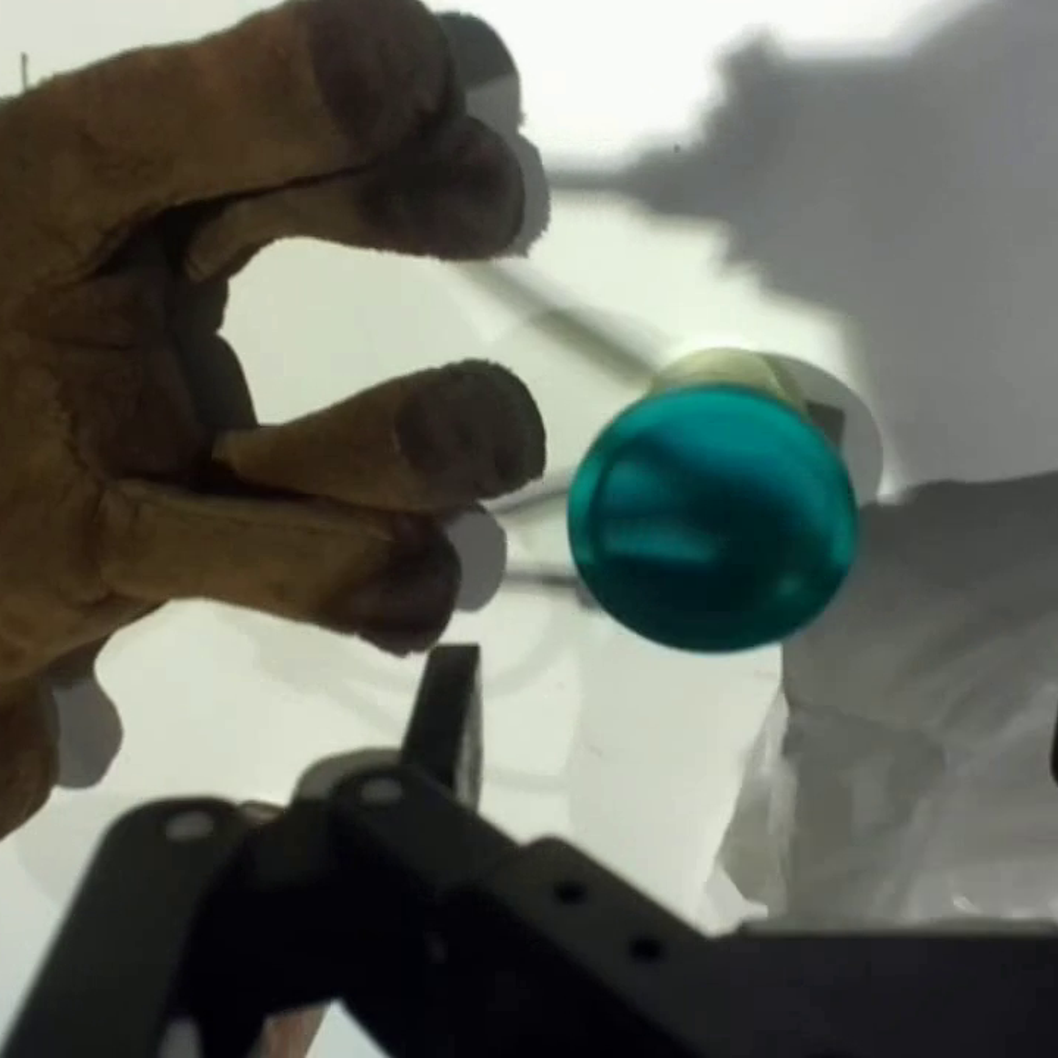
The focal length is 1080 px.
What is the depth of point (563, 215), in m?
0.23
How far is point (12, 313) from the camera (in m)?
0.20
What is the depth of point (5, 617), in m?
0.22
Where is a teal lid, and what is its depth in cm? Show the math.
Position in the image: (713, 512)
Edges: (569, 518), (857, 518)
Span in the image = 857 − 569 = 288 px
Physical span ≈ 5.1 cm
Distance from the camera = focal length × physical span / span in the image = 1080 × 5.1 / 288 = 19.1 cm
